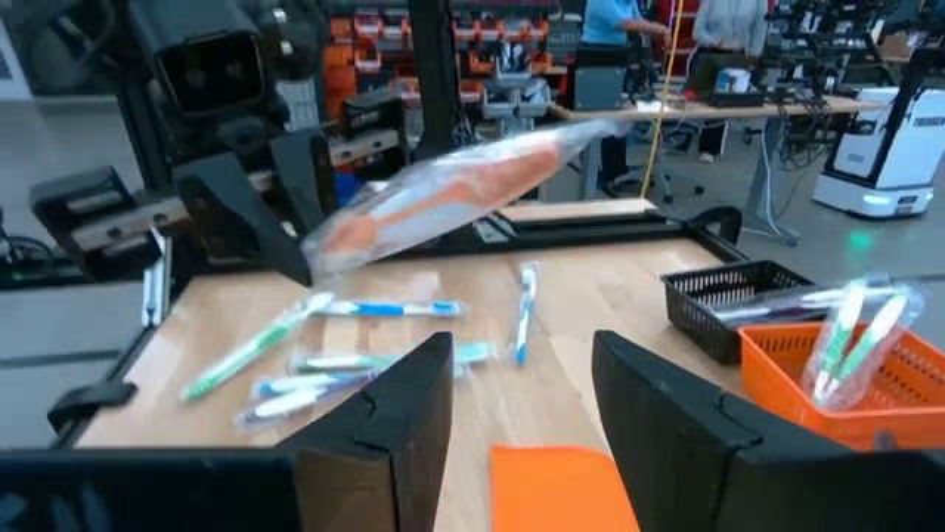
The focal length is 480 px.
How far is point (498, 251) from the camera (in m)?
0.692
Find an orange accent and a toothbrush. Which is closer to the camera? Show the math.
Orange accent: at (558, 494), depth: about 33.9 cm
Toothbrush: at (222, 371), depth: about 44.6 cm
Depths: 33.9 < 44.6
Answer: orange accent
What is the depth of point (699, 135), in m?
3.380
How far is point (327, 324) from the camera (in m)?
0.531
